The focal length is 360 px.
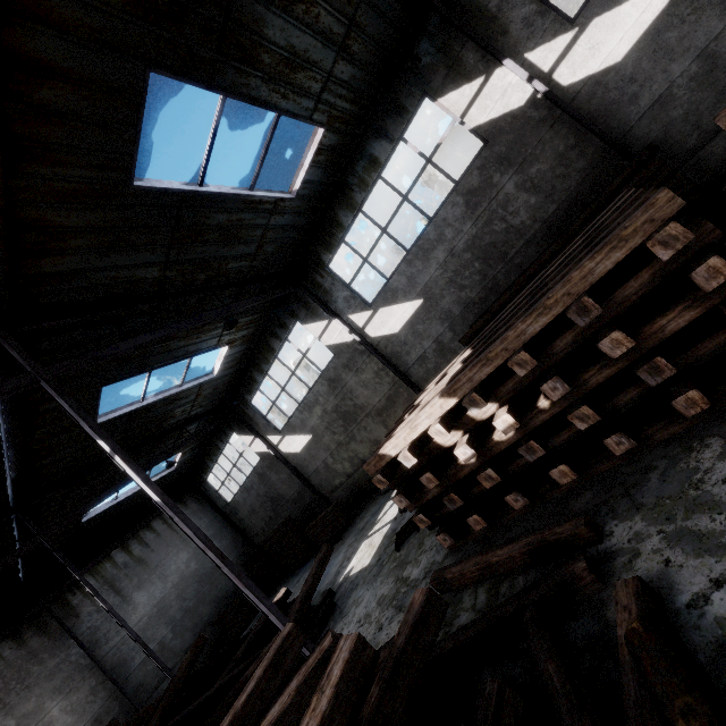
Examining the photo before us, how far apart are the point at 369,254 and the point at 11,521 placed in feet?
47.6

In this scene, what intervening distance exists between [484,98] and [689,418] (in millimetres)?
8318

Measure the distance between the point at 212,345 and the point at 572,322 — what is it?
38.0ft

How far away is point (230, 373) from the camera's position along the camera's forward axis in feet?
51.4

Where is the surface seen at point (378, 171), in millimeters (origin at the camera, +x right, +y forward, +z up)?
(435, 10312, 5430)

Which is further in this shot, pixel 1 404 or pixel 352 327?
pixel 352 327

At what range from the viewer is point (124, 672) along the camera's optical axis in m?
15.8

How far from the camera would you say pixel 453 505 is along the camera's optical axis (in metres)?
5.44

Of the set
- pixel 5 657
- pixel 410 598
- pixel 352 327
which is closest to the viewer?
pixel 410 598

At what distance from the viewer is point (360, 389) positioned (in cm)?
1362

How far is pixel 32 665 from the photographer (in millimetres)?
14602

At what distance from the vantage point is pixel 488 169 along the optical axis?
9078mm

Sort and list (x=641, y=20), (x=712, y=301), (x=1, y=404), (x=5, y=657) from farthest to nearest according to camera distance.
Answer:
(x=5, y=657) → (x=1, y=404) → (x=641, y=20) → (x=712, y=301)

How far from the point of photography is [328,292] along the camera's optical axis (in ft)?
41.3

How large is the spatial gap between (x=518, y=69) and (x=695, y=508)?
9.02 metres

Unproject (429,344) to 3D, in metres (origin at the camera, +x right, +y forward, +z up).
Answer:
(2.13, 11.63, 0.60)

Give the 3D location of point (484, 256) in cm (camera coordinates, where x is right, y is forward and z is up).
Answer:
(332, 989, 289)

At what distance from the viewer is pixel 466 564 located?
491cm

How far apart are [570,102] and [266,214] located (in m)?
7.56

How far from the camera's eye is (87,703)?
1470 cm

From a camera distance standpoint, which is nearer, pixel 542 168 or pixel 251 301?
pixel 542 168

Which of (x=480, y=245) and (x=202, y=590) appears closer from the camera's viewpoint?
(x=480, y=245)

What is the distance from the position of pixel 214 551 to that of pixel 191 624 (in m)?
16.6
